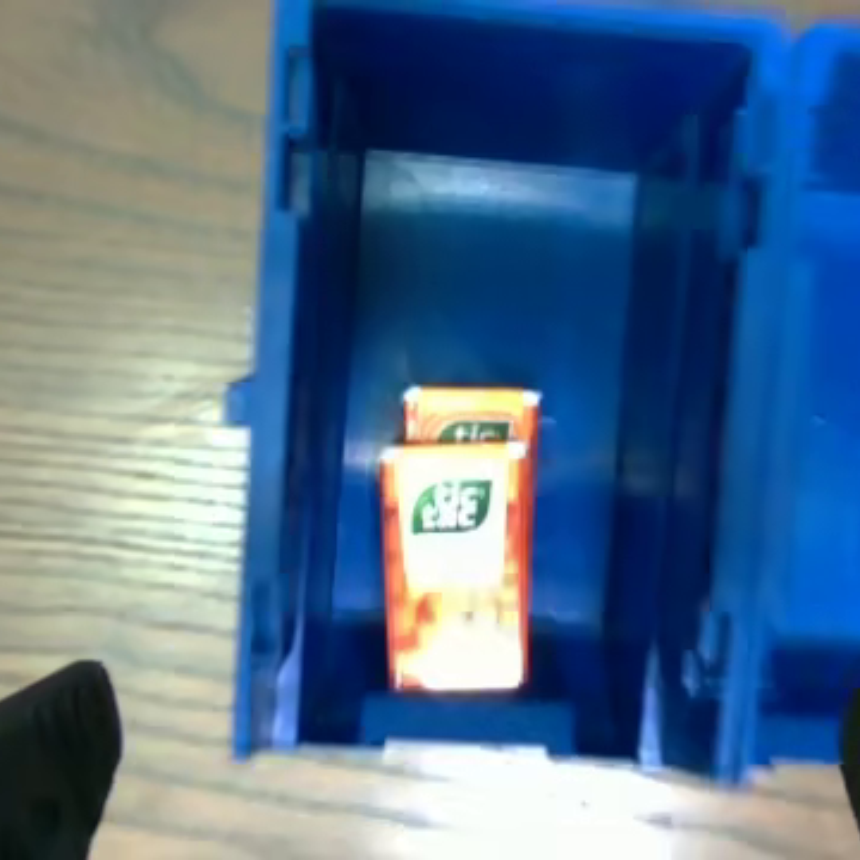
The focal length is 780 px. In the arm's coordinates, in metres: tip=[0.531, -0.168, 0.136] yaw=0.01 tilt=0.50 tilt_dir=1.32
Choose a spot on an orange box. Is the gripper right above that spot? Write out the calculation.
Orange box: at (459, 562)
Where the gripper would land: (433, 579)
Gap right in the picture ≈ 0.006 m
Gap up in the picture ≈ 0.005 m
Picture right, in the arm's axes = (cos(yaw), sin(yaw)) = (cos(0.01), sin(0.01)) = (1.000, 0.010)
Picture up, in the arm's axes = (-sin(yaw), cos(yaw)) = (-0.010, 1.000)
Move = gap right × picture right + gap up × picture up = 0.006 × (1.000, 0.010) + 0.005 × (-0.010, 1.000) = (0.006, 0.005) m
New position = tip + move = (0.531, -0.168) + (0.006, 0.005) = (0.537, -0.163) m
Distance to move = √(0.006² + 0.005²) = 0.008 m
Lined up (within 0.02 m)? 0.008 < 0.02, so yes
